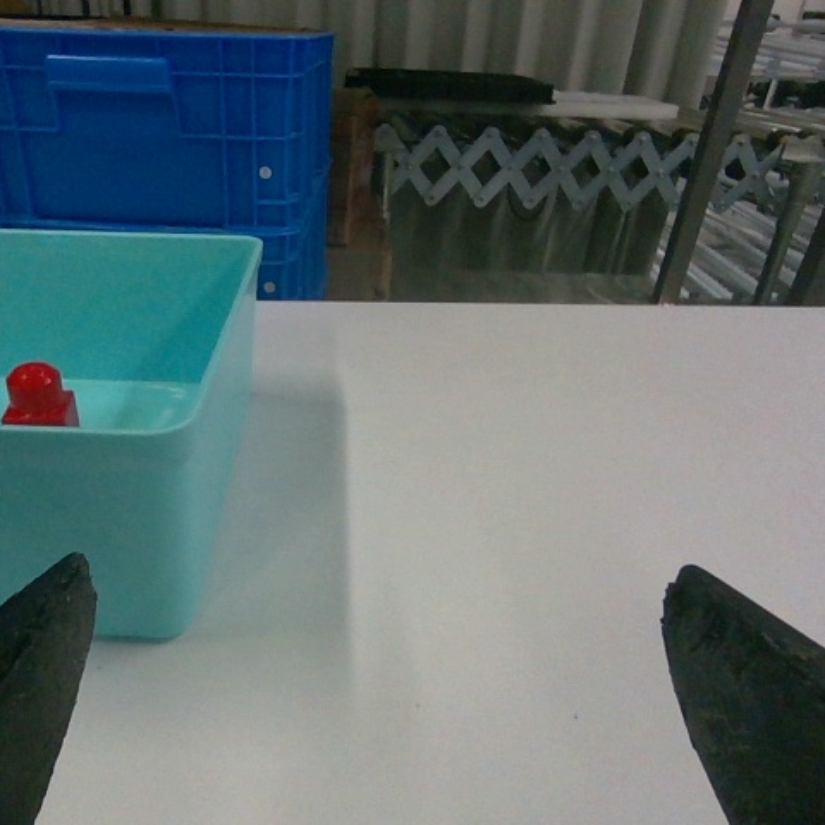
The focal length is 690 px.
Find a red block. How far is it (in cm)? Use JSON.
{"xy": [38, 394], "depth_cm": 33.9}
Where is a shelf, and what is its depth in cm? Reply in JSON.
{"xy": [741, 155], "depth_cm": 148.3}
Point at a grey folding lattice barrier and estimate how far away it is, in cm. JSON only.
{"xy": [526, 172], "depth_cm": 149.3}
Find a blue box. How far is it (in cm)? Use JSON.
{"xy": [11, 516], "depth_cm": 23.2}
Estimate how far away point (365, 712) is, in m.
0.251
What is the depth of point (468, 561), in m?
0.324
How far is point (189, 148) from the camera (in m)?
0.591
